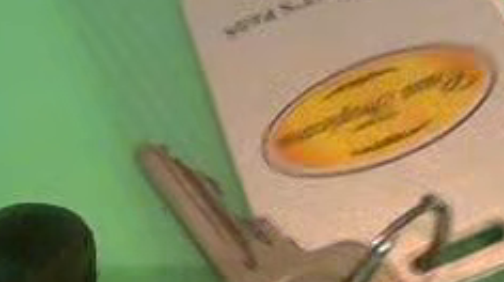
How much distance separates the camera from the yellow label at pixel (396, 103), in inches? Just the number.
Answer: 5.4
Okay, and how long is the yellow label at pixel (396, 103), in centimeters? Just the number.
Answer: 3.8
